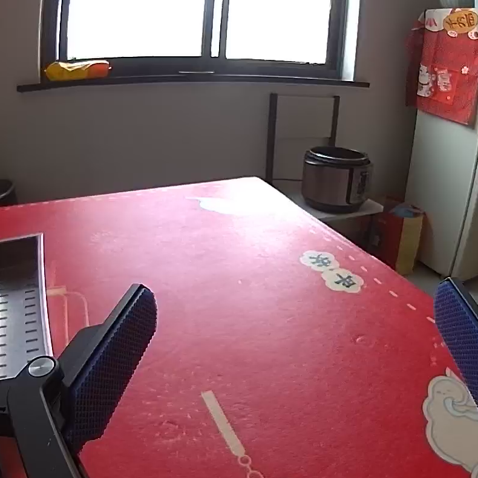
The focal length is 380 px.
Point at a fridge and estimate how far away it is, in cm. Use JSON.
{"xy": [467, 172], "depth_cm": 160.7}
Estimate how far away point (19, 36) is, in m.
1.00
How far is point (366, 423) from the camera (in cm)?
25.5
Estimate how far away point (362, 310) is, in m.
0.40
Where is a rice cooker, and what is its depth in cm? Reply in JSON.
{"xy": [336, 175], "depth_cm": 139.5}
